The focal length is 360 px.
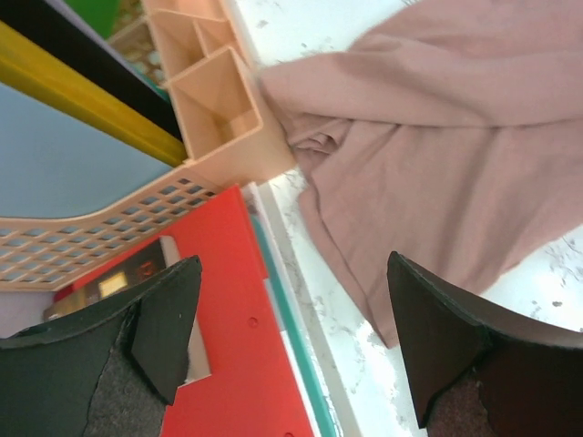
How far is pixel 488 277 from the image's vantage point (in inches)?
10.92

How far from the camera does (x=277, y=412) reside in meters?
0.264

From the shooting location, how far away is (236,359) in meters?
0.286

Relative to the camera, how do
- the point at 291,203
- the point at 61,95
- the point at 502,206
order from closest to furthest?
1. the point at 61,95
2. the point at 502,206
3. the point at 291,203

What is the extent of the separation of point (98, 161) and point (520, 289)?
12.66 inches

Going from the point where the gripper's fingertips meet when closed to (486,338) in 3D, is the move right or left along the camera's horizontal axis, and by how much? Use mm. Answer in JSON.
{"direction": "right", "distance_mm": 40}

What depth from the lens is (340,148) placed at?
0.318 meters

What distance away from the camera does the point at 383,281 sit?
301 mm

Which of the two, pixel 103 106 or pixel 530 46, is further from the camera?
pixel 530 46

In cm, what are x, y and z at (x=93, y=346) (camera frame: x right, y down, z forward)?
(-4.1, 2.5, 7.1)

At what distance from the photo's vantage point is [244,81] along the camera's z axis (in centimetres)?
27.7

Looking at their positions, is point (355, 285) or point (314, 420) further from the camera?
point (355, 285)

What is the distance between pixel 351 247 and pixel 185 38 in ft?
0.867

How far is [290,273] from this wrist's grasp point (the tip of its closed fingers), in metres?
0.182

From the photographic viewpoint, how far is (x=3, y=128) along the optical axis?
0.187m

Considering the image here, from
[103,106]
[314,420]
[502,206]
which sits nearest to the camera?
[103,106]

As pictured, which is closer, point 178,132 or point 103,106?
point 103,106

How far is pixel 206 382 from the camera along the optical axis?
11.70 inches

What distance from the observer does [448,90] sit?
291 millimetres

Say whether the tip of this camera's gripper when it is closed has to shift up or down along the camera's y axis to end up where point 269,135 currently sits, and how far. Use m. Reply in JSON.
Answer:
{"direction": "up", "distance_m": 0.086}

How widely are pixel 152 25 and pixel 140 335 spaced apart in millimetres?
321

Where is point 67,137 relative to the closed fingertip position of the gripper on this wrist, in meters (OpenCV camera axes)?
(-0.136, -0.068, 0.063)

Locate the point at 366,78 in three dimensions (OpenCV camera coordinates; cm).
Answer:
(6.0, -12.1, 30.6)

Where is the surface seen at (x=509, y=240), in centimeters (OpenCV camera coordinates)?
(16.7, 1.6, 27.8)

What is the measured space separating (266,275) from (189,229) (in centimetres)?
9.0

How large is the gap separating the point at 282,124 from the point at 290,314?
18.0cm
